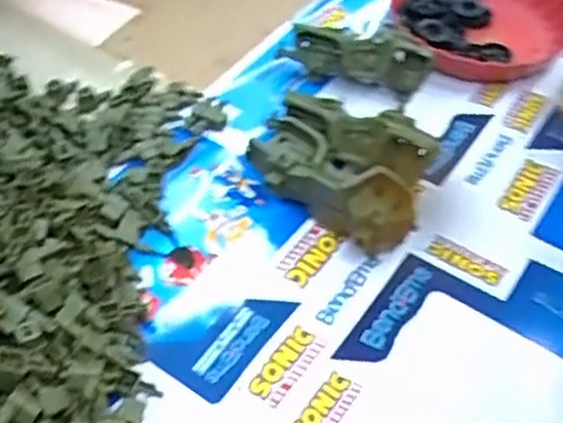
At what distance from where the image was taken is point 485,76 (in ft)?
2.85

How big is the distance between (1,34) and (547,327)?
702 mm

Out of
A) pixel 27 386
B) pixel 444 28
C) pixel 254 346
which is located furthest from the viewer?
pixel 444 28

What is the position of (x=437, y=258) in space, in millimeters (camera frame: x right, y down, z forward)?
(156, 47, 710)

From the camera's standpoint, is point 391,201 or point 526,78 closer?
point 391,201

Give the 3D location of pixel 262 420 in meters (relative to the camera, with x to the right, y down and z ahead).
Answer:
(-0.016, 0.173, 0.581)

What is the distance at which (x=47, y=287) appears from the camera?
1.904 ft

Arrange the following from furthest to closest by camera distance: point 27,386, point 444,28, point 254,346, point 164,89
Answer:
1. point 444,28
2. point 164,89
3. point 254,346
4. point 27,386

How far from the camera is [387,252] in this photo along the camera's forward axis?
70.2cm

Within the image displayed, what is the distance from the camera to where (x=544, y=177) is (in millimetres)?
789

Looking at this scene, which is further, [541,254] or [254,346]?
[541,254]

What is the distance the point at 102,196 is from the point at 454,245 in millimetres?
353

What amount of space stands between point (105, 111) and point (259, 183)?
19.2 cm

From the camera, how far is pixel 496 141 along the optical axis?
32.19 inches

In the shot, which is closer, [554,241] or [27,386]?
[27,386]

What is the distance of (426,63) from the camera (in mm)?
845

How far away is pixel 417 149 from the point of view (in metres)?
0.73

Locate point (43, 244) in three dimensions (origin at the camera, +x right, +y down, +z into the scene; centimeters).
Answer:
(-20.9, 2.9, 61.2)

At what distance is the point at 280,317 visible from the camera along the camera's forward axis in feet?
2.14

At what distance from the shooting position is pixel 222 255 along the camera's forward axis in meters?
0.70

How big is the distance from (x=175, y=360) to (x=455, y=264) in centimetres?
29.4

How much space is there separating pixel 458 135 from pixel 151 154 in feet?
1.17

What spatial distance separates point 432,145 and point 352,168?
0.09 meters
